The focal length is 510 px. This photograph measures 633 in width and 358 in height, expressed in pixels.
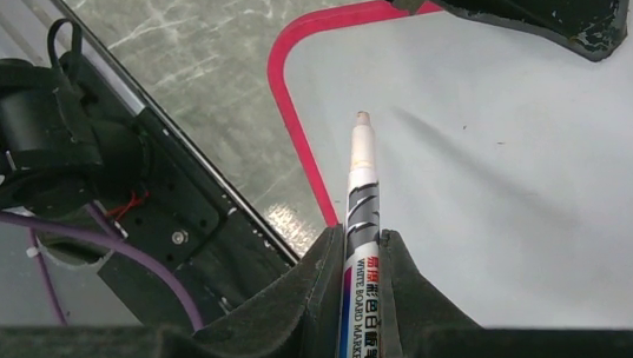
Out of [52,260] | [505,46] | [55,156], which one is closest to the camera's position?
[505,46]

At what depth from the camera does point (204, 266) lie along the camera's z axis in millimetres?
429

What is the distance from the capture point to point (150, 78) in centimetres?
44.7

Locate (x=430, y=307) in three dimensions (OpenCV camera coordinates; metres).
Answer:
(0.020, 0.022, 0.086)

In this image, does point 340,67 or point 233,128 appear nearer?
point 340,67

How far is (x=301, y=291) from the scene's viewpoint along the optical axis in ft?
0.317

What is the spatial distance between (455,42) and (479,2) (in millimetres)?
38

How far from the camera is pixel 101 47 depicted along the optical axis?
466mm

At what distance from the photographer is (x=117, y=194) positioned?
417 millimetres

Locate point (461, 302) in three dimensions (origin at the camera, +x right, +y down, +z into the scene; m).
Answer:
(0.089, 0.075, 0.303)

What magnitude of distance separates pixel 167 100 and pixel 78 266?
160mm

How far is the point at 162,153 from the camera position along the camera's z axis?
433 millimetres

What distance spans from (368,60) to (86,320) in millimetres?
371

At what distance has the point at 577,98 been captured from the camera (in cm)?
18.7

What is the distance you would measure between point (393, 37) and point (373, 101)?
34mm

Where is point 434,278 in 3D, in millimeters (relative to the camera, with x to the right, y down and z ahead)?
(70, 59, 296)

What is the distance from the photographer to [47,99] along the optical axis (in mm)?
327

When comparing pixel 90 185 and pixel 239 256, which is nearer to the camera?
pixel 90 185

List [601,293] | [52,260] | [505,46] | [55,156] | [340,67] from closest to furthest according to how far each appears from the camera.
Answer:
[505,46] → [340,67] → [601,293] → [55,156] → [52,260]

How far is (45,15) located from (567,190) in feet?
1.489

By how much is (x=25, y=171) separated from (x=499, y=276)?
273 mm

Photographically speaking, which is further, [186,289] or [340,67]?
[186,289]

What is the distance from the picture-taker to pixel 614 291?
285 mm
